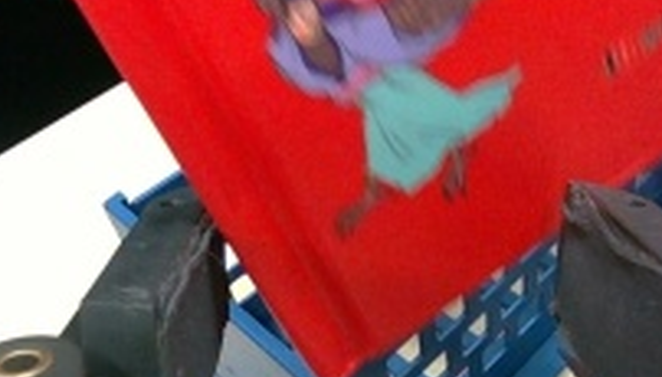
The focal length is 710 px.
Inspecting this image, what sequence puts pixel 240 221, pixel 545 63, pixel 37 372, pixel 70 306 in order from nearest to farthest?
pixel 37 372
pixel 240 221
pixel 545 63
pixel 70 306

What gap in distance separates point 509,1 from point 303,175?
0.035 metres

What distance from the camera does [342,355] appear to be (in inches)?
4.23

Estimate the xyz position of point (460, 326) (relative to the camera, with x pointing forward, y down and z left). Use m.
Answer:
(0.195, 0.038, -0.035)

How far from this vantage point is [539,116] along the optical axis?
4.14 inches

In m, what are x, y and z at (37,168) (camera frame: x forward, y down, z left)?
(0.378, -0.011, 0.156)

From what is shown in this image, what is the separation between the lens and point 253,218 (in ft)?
0.285

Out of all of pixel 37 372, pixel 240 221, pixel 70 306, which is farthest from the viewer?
pixel 70 306

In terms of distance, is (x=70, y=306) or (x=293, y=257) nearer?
(x=293, y=257)

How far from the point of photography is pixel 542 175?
104 millimetres

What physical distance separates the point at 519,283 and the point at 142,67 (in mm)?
160

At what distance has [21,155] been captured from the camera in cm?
38.9

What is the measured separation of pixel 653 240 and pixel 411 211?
0.030m

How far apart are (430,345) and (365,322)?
95 millimetres

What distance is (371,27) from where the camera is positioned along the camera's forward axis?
8.7 centimetres

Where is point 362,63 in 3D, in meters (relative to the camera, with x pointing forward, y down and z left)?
(0.088, -0.015, -0.004)

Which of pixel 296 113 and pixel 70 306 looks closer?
pixel 296 113

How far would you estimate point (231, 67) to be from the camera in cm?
8.2

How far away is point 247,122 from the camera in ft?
0.276

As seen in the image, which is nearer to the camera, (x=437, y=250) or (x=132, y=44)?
(x=132, y=44)

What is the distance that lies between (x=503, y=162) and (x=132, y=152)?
1.004 ft

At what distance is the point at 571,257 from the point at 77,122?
1.181 ft

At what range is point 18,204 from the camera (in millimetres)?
360
